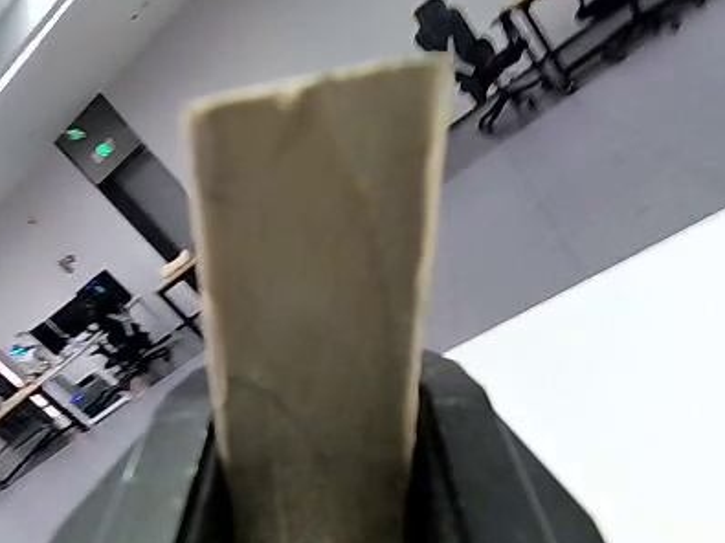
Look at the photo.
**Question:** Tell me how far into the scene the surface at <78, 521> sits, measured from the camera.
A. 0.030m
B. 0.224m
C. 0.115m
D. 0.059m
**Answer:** D.

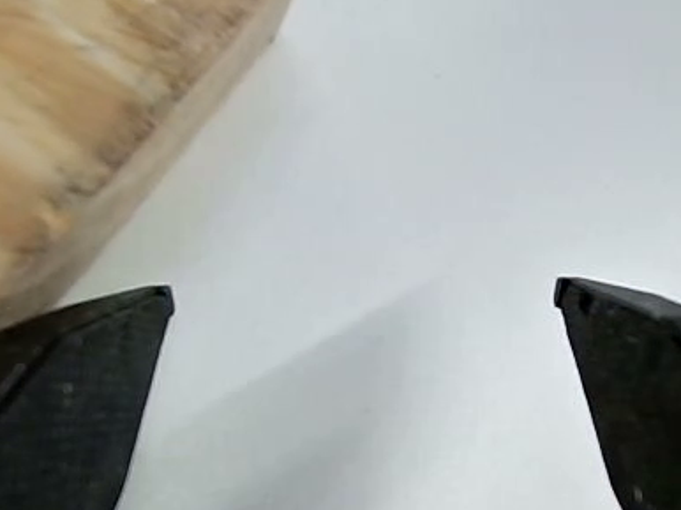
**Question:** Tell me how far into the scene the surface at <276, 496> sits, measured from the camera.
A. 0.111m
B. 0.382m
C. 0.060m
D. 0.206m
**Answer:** A.

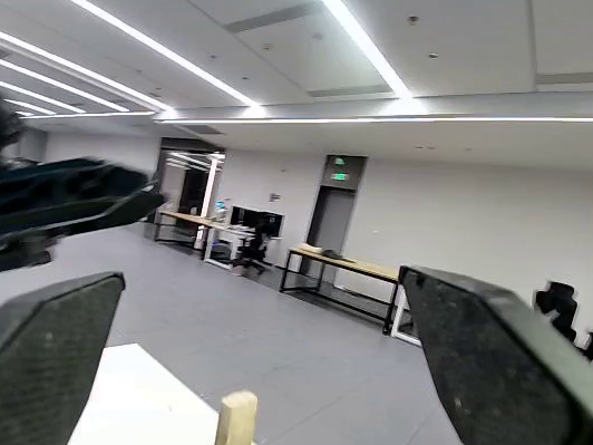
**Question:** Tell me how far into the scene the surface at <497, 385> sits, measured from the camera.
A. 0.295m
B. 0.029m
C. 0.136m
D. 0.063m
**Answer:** D.

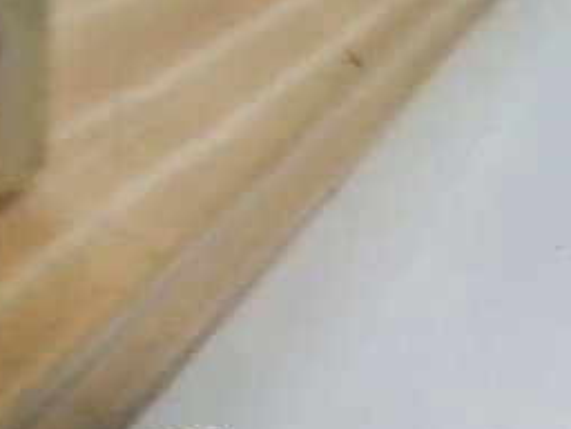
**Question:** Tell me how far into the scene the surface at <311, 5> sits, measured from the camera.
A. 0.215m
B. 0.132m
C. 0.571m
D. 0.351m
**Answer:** B.

